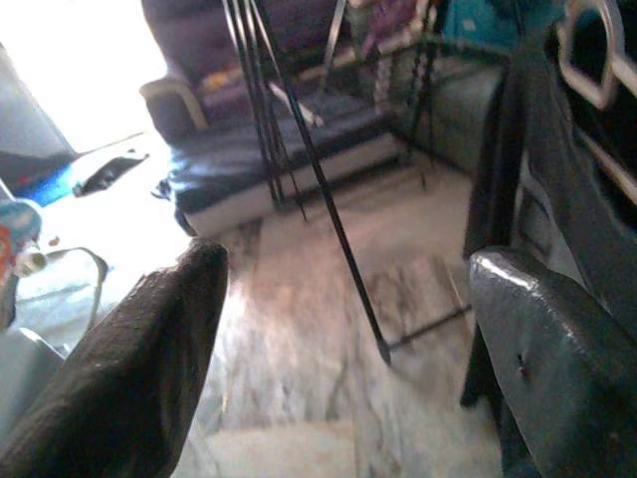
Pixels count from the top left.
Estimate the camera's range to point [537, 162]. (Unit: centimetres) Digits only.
39.0
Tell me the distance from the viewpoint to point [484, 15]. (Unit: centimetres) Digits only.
109.1
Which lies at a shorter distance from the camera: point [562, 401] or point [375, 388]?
point [562, 401]
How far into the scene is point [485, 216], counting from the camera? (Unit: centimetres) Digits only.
51.9
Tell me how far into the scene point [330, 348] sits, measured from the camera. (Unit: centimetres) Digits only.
99.8
